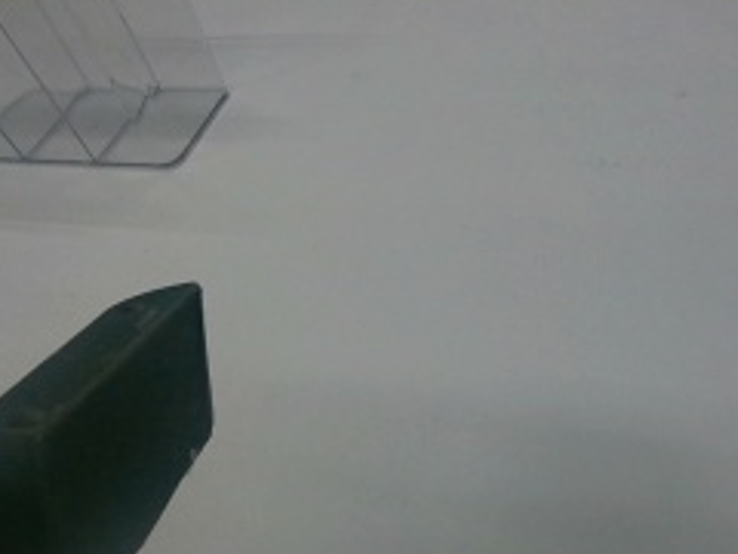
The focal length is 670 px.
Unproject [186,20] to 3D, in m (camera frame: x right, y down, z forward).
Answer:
(-0.075, -0.107, 0.283)

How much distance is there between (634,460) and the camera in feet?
0.552

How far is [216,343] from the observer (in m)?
0.227

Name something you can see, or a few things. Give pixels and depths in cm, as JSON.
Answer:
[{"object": "organizer", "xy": [23, 35], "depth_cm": 25.9}]

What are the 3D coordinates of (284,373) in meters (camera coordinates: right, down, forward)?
(-0.026, 0.030, 0.212)

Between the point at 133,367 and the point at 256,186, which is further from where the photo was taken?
the point at 256,186

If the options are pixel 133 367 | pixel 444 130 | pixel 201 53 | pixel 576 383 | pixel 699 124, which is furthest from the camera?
pixel 201 53

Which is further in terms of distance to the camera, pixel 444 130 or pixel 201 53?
pixel 201 53

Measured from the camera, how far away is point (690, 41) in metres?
0.277

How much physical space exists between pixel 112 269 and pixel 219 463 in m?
0.102

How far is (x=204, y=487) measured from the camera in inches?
7.57

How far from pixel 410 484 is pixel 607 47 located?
0.699ft

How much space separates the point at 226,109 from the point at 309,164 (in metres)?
0.068

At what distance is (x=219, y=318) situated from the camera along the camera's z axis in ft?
0.766

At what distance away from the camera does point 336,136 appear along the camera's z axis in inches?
11.31

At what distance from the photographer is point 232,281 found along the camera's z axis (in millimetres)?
244

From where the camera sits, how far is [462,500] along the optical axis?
6.78 inches

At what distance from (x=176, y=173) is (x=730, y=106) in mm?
227
